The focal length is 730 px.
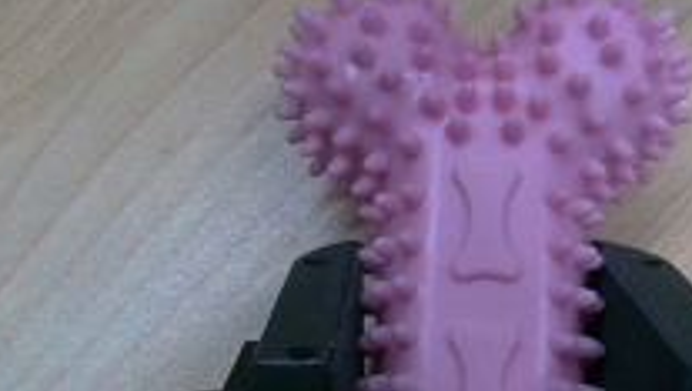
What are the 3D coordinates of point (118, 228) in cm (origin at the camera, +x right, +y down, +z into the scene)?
(-3.9, 0.6, 12.9)

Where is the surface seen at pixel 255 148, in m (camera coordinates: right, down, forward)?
(-0.016, -0.008, 0.130)

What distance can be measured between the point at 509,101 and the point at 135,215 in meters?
0.07

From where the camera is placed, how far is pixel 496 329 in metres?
0.07

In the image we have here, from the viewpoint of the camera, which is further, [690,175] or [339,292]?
[690,175]

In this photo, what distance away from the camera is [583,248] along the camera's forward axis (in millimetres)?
79

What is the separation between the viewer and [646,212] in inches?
4.67

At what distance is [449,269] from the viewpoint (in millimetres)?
76

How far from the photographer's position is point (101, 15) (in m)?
0.14

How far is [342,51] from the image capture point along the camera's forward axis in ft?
0.29

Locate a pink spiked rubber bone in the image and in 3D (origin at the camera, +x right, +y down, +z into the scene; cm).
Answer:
[483, 218], at (1.5, 0.3, 7.7)

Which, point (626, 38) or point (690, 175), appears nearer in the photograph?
point (626, 38)

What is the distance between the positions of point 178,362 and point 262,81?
5.2 centimetres

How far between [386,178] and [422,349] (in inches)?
0.86

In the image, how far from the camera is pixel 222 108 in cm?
13.4

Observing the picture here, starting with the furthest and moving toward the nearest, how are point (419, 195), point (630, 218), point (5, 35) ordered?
point (5, 35) > point (630, 218) > point (419, 195)

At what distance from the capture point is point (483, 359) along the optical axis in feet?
0.24

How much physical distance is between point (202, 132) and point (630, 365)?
8.5 centimetres
